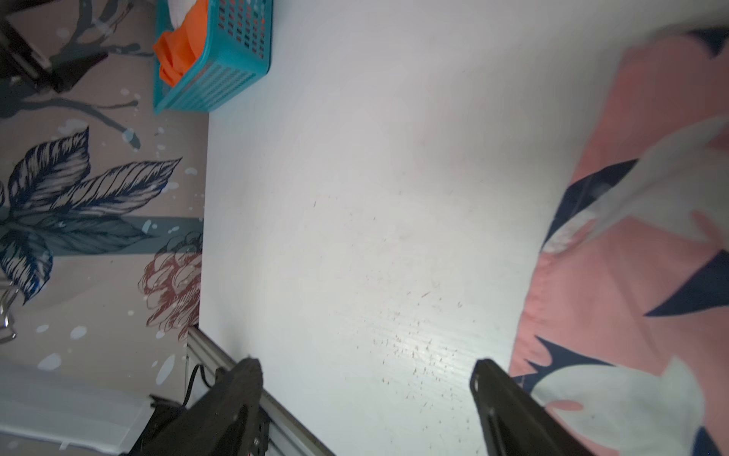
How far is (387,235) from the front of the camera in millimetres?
268

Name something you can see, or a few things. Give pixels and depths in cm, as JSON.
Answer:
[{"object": "pink patterned shorts", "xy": [631, 276], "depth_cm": 15.1}]

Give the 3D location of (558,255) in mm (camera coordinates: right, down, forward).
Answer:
(133, 19, 176)

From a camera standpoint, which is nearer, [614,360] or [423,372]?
[614,360]

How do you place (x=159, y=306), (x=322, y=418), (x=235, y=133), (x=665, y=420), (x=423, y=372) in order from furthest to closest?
(x=159, y=306) > (x=235, y=133) > (x=322, y=418) > (x=423, y=372) > (x=665, y=420)

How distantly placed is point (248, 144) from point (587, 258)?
1.649ft

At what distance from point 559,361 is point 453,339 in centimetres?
7.3

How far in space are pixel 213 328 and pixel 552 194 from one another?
0.650 metres

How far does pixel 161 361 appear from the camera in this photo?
63.2cm

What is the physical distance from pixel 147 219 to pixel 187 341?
307 mm

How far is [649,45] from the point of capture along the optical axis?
0.497 feet

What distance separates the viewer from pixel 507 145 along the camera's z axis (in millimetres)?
198

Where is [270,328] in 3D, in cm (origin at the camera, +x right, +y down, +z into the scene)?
(-15.2, 15.5, 41.2)

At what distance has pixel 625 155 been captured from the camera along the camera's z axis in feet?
0.509

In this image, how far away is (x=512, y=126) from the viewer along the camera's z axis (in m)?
0.197

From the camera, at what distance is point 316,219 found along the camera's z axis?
0.345 m

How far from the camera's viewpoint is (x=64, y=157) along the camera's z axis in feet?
1.631

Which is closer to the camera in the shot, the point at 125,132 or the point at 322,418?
the point at 322,418
